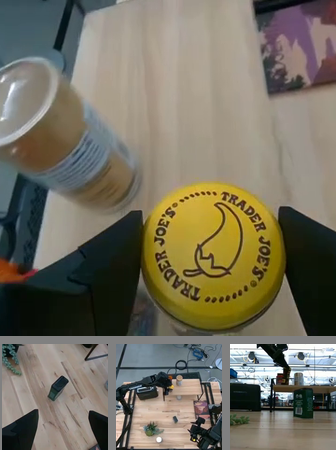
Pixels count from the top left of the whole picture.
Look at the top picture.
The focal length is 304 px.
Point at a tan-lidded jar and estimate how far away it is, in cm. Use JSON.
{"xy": [54, 131], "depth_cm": 15.3}
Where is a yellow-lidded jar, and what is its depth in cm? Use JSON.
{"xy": [212, 252], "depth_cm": 9.4}
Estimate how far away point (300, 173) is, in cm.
36.1
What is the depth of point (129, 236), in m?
0.082
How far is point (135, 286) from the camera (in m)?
0.088
